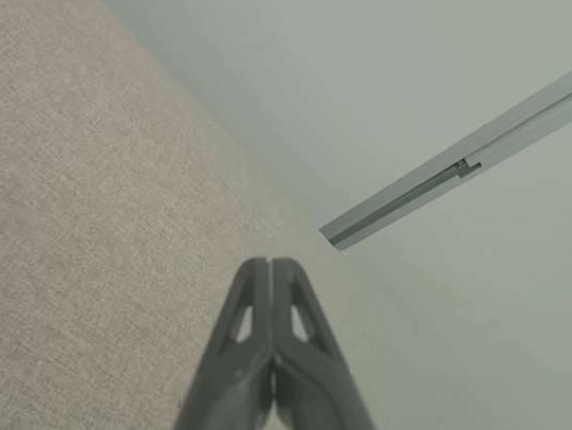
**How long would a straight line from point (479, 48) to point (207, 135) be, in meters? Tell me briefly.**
The estimated distance from point (207, 135) to point (479, 48) is 0.459 m.

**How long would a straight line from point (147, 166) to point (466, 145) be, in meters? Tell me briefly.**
The estimated distance from point (466, 145) to point (147, 166) is 0.589 m.

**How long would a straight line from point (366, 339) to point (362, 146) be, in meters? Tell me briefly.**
The estimated distance from point (362, 146) to point (366, 339) is 0.417 m.

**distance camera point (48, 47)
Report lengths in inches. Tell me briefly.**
From where the picture was taken, point (48, 47) is about 12.2 in away.

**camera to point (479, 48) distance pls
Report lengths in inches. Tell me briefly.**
Measured from the camera, point (479, 48) is 27.7 in away.

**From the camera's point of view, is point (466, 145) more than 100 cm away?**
No.

